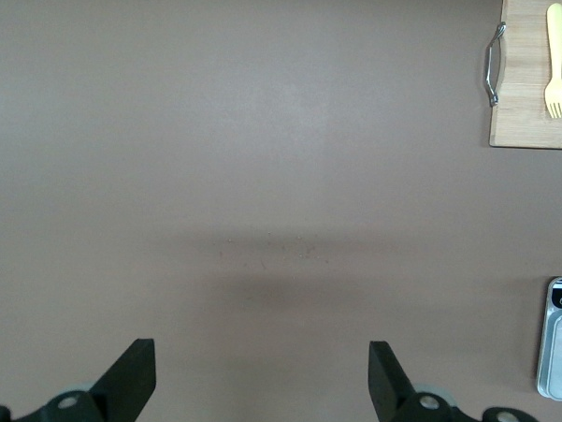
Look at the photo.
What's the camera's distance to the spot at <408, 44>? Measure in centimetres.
53.5 cm
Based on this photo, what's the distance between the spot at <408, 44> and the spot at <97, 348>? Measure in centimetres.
70.2 cm
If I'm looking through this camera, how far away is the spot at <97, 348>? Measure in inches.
24.3 in
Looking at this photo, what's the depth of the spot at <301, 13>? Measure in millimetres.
535 mm
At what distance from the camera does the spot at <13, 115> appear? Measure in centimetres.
57.0 cm
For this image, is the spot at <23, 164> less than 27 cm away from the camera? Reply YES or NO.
NO
